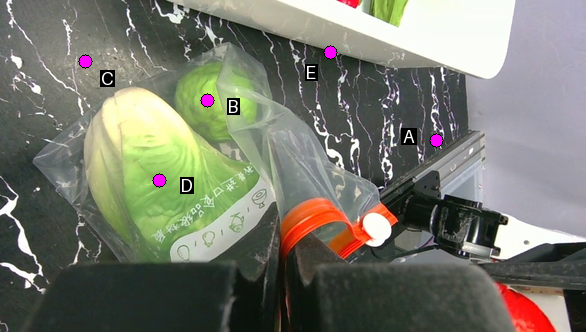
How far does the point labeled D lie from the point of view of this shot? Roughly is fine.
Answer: 19 cm
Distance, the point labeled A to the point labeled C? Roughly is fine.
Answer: 56 cm
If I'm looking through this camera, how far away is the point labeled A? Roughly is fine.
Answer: 57 cm
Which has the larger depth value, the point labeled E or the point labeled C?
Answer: the point labeled E
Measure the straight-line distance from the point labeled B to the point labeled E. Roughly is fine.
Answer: 22 cm
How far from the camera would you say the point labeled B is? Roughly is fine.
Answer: 25 cm
